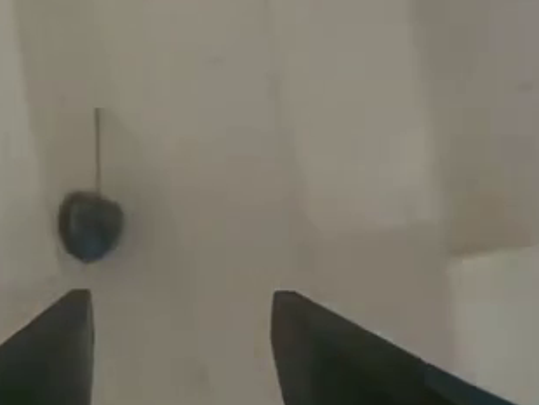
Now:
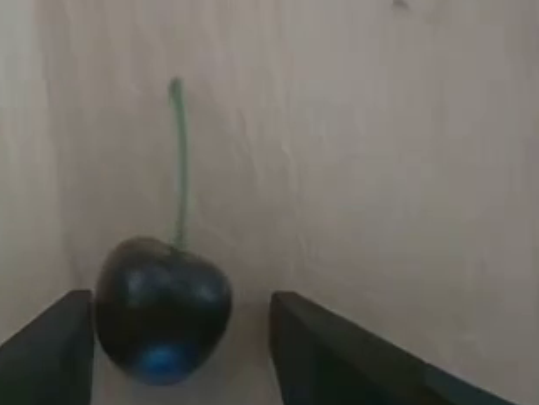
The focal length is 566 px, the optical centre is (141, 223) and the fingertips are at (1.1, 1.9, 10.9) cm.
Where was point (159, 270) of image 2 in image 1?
[87, 206]
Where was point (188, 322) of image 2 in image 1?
[104, 229]
